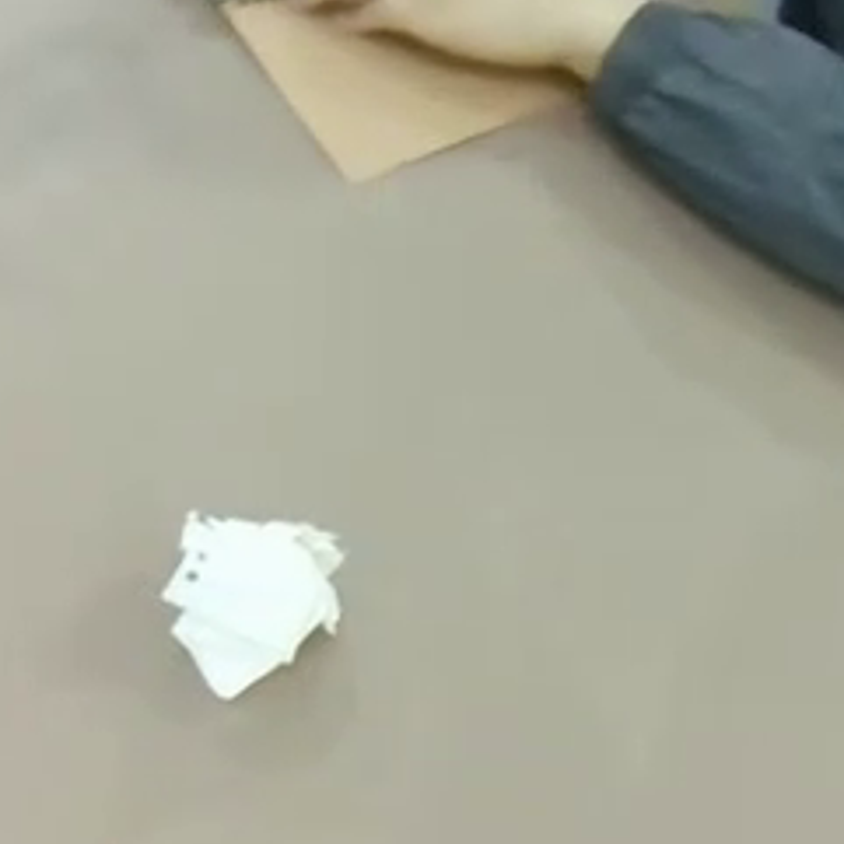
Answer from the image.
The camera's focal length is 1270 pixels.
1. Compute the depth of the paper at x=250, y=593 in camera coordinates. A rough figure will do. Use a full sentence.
The range from the camera to the paper at x=250, y=593 is 45cm.
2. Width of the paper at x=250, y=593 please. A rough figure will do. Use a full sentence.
The width of the paper at x=250, y=593 is 6cm.
